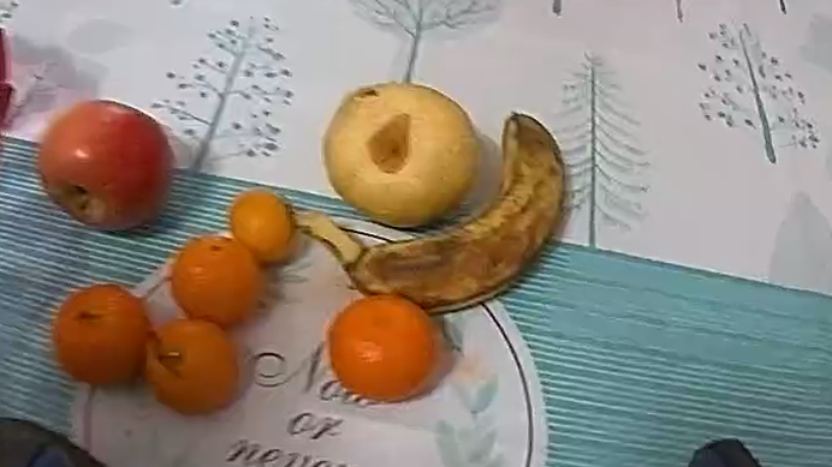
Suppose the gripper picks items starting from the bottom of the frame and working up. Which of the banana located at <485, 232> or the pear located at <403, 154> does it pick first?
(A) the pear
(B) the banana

B

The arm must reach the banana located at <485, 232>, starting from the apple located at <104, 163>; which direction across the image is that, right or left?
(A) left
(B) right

B

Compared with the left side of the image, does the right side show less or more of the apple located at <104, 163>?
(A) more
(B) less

B

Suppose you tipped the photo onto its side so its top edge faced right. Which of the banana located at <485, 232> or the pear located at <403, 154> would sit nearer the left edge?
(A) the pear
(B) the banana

B

